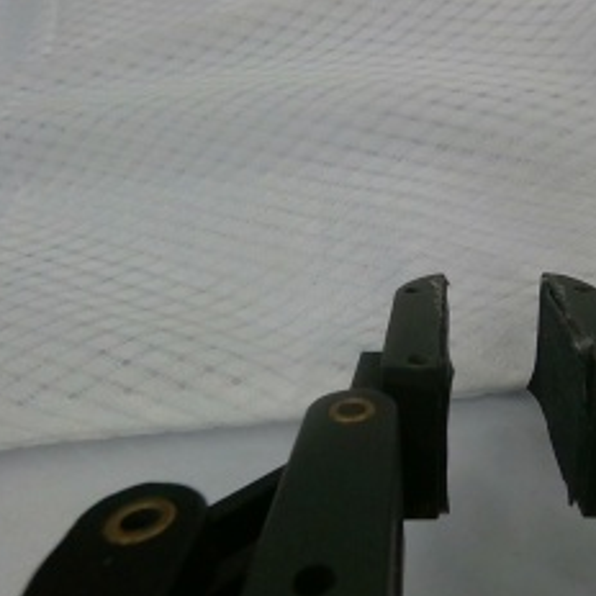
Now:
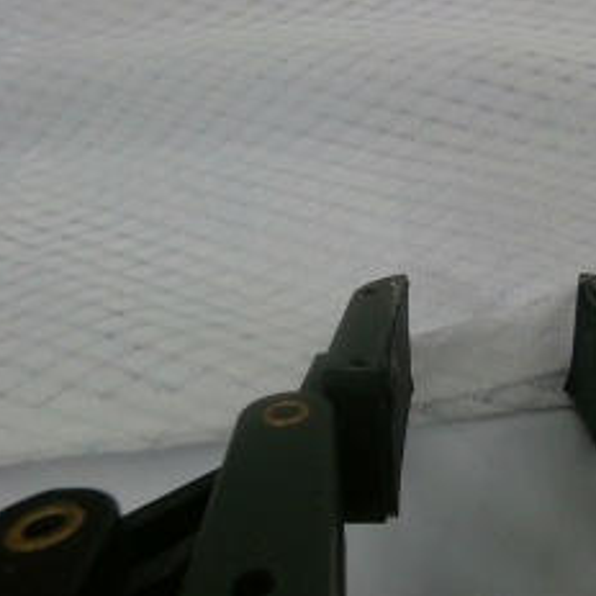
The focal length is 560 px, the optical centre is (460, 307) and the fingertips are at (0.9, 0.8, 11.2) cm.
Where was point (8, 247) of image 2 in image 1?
out of view
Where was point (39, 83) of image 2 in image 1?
[28, 131]
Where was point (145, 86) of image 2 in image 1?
[114, 129]
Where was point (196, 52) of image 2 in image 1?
[156, 99]
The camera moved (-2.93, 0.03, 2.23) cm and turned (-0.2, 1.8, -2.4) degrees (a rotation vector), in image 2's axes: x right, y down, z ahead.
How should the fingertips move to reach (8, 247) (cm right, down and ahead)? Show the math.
Match in image 1: out of view, so can't triangulate
Estimated depth ≈ 15.0 cm
Right of the camera = (x - centre x) × depth / focal length = (8 - 460) × 15.0 / 560 = -12.1 cm
Down from the camera = (y - centre y) × depth / focal length = (247 - 307) × 15.0 / 560 = -1.6 cm
From the fingertips = (right, down, depth) - fingertips = (-12.1, -1.6, 15.0) - (0.9, 0.8, 11.2) = (-13.0, -2.4, 3.8) cm
If I closed now, would that point be between the fingertips? no
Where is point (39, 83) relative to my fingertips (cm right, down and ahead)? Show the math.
Match in image 1: (28, 131)
Lens distortion: small, but the shift is too small to rely on once the turn is undone
Estimated depth ≈ 17.0 cm
Right of the camera ≈ -12.9 cm
Down from the camera ≈ -6.9 cm
From the fingertips = (right, down, depth) - fingertips = (-12.9, -6.9, 17.0) - (0.9, 0.8, 11.2) = (-13.8, -7.7, 5.8) cm
If I closed now, would that point be between the fingertips? no
